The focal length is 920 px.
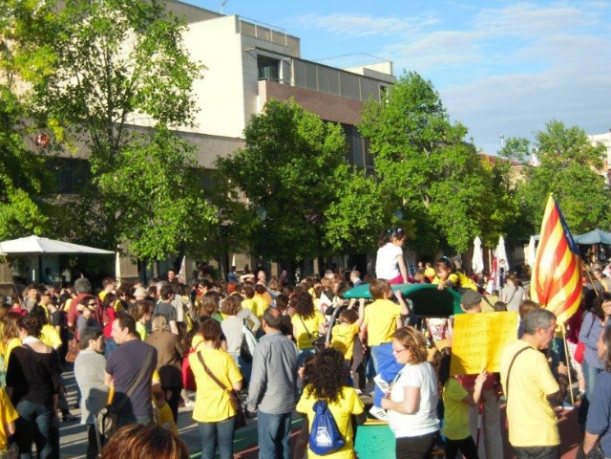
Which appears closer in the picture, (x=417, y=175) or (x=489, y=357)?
(x=489, y=357)

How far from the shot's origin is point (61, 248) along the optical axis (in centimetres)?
1991

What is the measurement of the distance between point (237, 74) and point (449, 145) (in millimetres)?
12996

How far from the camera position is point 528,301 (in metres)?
10.3

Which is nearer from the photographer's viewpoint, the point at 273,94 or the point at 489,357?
the point at 489,357

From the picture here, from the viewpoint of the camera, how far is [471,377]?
342 inches

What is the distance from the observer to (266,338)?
885cm

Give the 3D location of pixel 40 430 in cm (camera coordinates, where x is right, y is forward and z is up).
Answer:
(-247, 859, -187)

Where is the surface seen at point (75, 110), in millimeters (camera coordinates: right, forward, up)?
(-7137, 28688, 3695)

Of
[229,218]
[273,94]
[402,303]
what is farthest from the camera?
[273,94]

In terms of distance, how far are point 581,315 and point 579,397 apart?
2.74 m

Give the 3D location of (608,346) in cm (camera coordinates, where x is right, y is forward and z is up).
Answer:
(202, 616, -78)

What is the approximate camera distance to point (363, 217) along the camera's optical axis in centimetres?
4000

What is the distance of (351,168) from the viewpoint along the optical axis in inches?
1929

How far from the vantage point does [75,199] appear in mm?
30594

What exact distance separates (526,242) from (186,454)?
66.0 m

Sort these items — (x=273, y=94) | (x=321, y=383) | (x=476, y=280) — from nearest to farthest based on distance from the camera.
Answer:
(x=321, y=383) < (x=476, y=280) < (x=273, y=94)

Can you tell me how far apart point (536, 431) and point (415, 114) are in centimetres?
4543

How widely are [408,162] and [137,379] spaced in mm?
43261

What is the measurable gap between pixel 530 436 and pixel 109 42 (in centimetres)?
2373

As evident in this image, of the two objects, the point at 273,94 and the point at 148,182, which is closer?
the point at 148,182

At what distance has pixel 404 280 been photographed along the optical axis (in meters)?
12.8

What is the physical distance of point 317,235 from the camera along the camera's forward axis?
40.2 m
